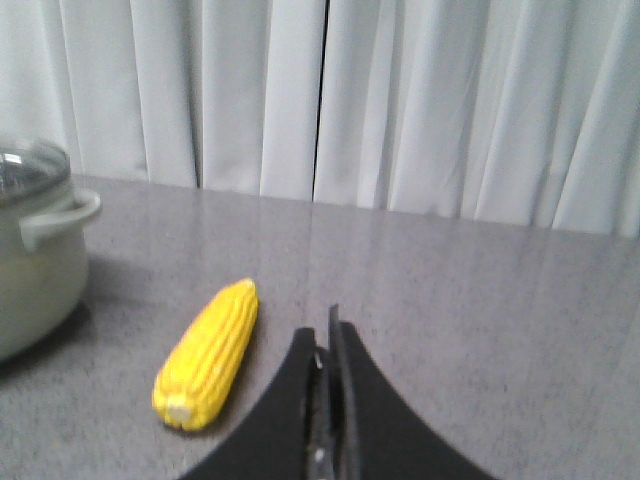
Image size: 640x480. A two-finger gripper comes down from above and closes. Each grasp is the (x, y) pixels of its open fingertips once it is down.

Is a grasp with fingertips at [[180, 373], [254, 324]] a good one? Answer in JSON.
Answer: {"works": false, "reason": "too_narrow"}

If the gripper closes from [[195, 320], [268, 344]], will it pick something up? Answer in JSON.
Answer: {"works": true}

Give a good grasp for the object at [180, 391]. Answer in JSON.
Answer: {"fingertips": [[172, 345], [267, 349]]}

